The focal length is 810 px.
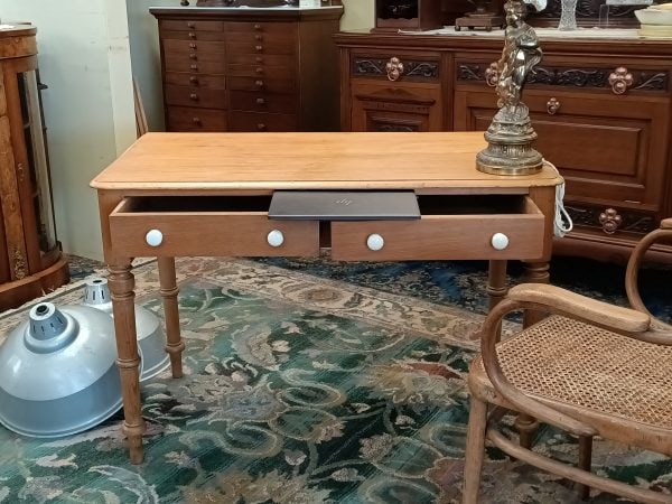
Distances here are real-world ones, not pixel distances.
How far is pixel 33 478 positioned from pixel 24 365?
359mm

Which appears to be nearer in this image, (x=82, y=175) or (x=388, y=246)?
(x=388, y=246)

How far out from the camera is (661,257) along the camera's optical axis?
10.5 feet

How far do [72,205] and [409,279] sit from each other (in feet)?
5.53

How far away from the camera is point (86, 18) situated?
3.60 meters

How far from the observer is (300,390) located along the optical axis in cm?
264

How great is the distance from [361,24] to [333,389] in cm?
251

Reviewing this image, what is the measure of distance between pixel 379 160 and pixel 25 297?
6.39 feet

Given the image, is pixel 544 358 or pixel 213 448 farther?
pixel 213 448

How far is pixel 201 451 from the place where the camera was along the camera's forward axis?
2.29 metres

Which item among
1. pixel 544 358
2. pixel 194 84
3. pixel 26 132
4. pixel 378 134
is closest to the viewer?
pixel 544 358

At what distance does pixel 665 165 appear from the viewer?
122 inches

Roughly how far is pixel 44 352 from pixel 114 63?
5.52ft

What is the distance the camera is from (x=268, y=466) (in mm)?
2221

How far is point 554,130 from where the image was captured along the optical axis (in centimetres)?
328

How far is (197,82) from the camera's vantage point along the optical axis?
4.73m

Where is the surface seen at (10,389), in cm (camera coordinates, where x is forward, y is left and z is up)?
(240, 96, -40)

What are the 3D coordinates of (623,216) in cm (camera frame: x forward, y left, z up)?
(325, -115, 14)

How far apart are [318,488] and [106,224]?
866 mm

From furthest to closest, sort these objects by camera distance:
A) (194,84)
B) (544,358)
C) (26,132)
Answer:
1. (194,84)
2. (26,132)
3. (544,358)

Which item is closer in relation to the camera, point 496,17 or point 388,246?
point 388,246

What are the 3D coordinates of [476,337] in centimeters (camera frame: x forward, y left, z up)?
(301, -52, -32)

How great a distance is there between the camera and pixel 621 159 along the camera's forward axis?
3188 millimetres
